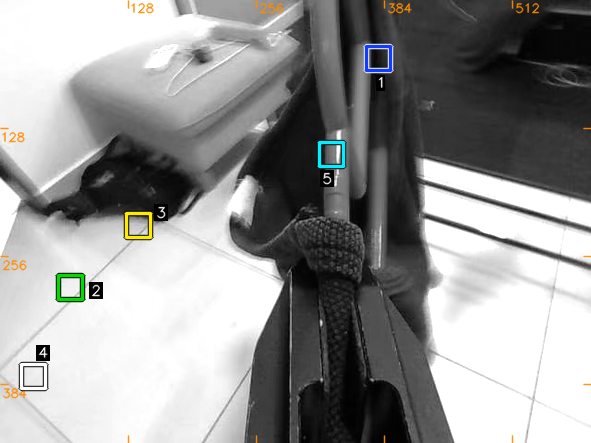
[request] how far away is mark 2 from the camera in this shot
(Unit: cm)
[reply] 96.1 cm
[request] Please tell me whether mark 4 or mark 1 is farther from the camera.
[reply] mark 4
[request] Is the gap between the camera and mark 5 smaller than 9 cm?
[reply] no
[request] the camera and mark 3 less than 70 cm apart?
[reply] no
